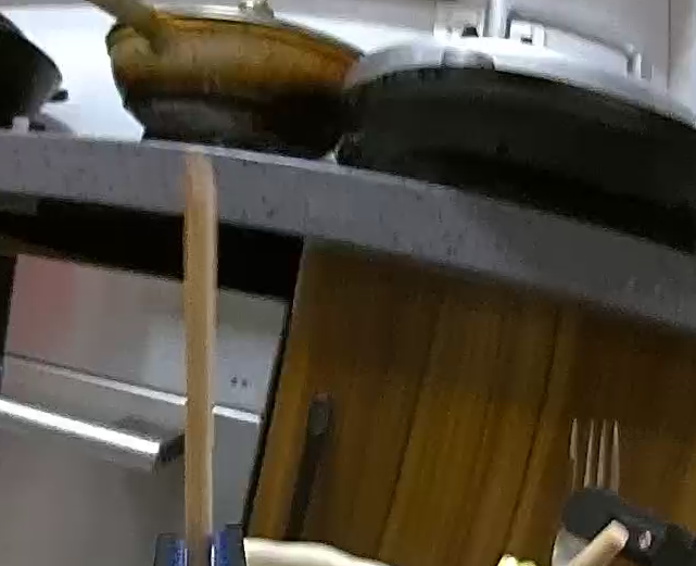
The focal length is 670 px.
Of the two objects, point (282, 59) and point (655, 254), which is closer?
point (655, 254)

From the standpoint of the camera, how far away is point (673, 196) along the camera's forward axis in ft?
1.218

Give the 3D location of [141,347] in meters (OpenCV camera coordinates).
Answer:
(-0.137, 0.042, 0.431)

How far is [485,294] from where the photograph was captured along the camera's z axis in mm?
415

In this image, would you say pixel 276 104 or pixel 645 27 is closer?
pixel 276 104

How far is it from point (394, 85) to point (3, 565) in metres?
0.452

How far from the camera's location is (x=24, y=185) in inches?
16.15

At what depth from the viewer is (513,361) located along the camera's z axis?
0.413m

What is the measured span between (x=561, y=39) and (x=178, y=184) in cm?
30.7

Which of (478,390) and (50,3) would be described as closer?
(478,390)

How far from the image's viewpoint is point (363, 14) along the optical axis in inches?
38.76

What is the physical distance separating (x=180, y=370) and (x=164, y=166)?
0.134m

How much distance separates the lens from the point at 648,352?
1.330ft

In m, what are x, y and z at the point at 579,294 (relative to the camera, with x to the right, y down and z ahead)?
(0.138, 0.003, 0.384)

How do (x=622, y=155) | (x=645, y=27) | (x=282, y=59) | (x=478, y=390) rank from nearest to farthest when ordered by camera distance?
(x=622, y=155), (x=478, y=390), (x=282, y=59), (x=645, y=27)

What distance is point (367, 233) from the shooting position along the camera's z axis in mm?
393

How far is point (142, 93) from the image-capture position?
0.660 metres

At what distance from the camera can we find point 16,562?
43.7cm

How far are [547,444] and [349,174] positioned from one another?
20.8 centimetres

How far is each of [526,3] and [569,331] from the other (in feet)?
0.802

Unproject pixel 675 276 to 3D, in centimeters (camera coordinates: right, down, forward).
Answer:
(20.3, -1.1, 37.8)

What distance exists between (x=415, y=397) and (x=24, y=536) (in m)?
0.309

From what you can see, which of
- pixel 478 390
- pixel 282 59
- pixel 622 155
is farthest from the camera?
pixel 282 59
